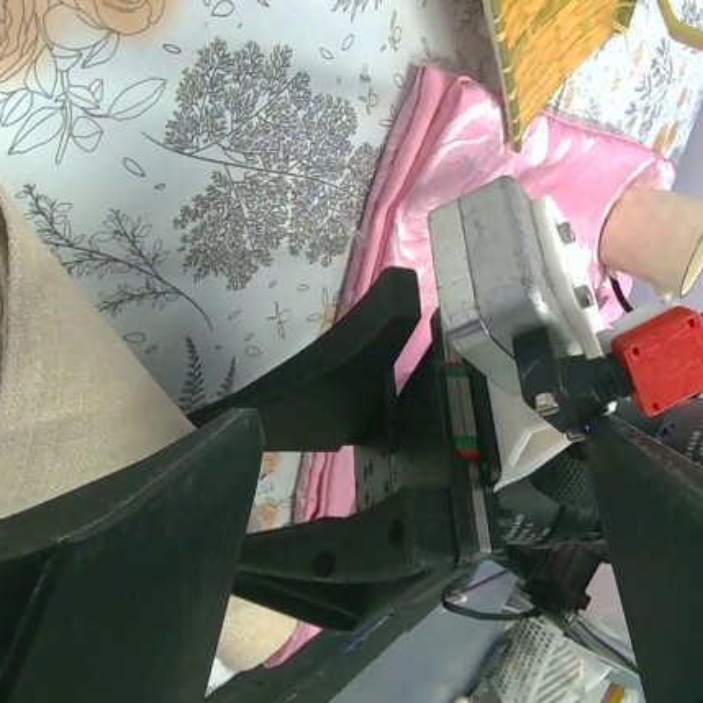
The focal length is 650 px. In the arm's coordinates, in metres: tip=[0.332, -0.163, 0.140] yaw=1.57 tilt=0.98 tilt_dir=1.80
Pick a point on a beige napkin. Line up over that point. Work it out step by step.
Beige napkin: at (35, 402)
Where the gripper would land: (107, 264)
Gap right in the image ≈ -0.045 m
Gap up in the image ≈ -0.005 m
Image right, in the arm's axes = (cos(yaw), sin(yaw)) = (cos(1.57), sin(1.57)) = (0.001, 1.000)
Image up, in the arm's axes = (-sin(yaw), cos(yaw)) = (-1.000, 0.001)
Move = gap right × image right + gap up × image up = -0.045 × (0.001, 1.000) + (-0.005) × (-1.000, 0.001) = (0.005, -0.045) m
Goal = tip + move = (0.332, -0.163) + (0.005, -0.045) = (0.337, -0.208) m
Distance to move = √(0.005² + (-0.045)²) = 0.045 m
Lined up already (within 0.02 m)? 0.045 ≥ 0.02, so no
